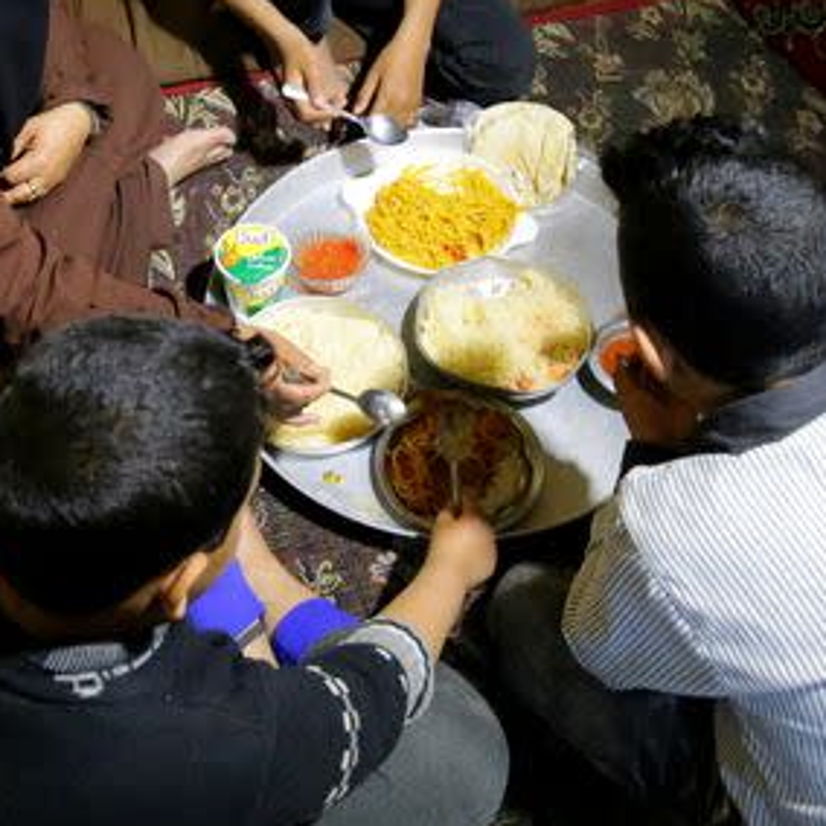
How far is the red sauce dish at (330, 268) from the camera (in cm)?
186.2
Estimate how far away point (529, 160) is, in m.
2.008
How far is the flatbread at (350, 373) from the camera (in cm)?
176.1
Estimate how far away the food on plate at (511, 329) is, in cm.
174.4
